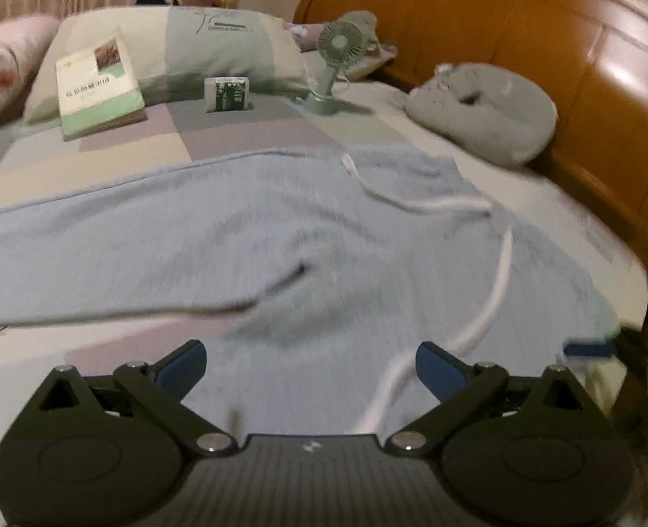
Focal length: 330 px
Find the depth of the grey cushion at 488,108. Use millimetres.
624 mm.
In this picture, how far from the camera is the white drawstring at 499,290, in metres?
About 0.302 m.
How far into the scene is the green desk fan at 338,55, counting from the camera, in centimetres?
Looks like 56.7 cm.
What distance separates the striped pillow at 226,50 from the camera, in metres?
The depth is 0.585 m.
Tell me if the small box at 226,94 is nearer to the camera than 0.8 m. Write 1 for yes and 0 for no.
1
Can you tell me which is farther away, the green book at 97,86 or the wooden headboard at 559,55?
The wooden headboard, it's more distant.
